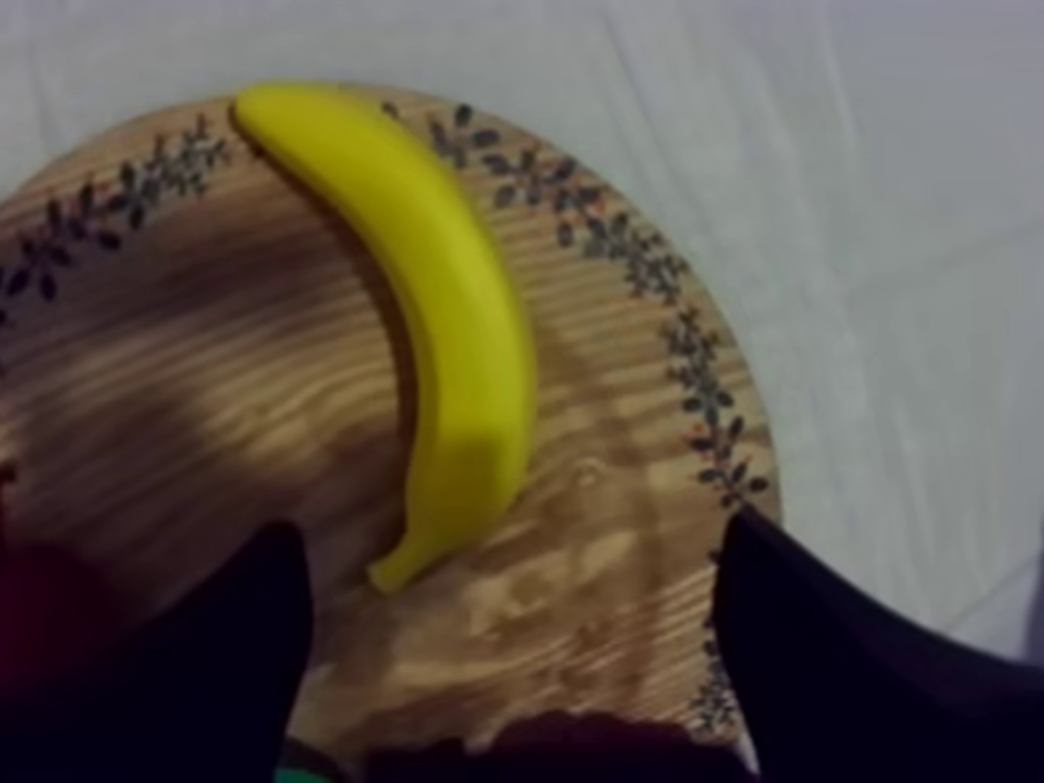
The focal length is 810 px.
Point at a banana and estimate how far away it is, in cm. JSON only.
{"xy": [340, 144], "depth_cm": 22.0}
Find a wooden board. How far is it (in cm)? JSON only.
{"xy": [157, 348], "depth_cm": 23.3}
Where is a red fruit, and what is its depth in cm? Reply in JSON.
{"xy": [30, 613], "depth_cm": 19.8}
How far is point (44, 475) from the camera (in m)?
0.220
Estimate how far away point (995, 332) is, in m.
0.352
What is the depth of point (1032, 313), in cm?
36.4
